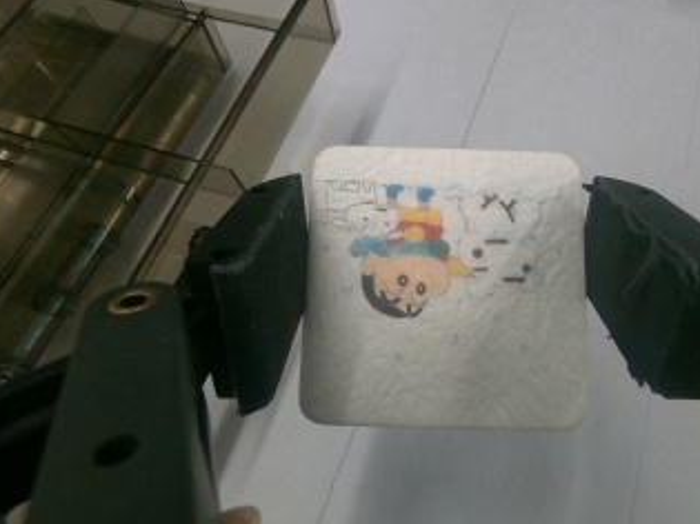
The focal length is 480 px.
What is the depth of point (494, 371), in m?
0.088
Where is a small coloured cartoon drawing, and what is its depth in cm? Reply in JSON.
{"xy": [412, 267], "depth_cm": 9.0}
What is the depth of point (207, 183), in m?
0.132
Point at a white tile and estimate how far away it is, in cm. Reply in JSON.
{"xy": [592, 87], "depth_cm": 21.9}
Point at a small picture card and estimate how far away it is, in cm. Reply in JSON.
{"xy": [443, 340], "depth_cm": 8.8}
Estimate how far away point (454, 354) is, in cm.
8.8
